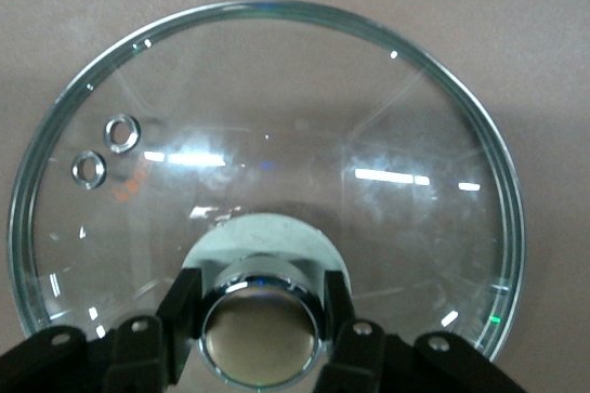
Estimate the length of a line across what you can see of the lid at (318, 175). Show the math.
Actual span ~ 23.4 cm
Edges: (22, 162), (516, 185)
Span in pixels = sqrt((516 - 22)**2 + (185 - 162)**2) = 495 px
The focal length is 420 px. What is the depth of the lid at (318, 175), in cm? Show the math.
Depth = focal length * actual span / span in pixels = 420 * 23.4 / 495 = 19.9 cm
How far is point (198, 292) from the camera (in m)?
0.152
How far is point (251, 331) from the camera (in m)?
0.132
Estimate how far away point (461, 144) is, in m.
0.198
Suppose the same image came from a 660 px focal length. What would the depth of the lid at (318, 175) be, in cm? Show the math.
Depth = focal length * actual span / span in pixels = 660 * 23.4 / 495 = 31.2 cm
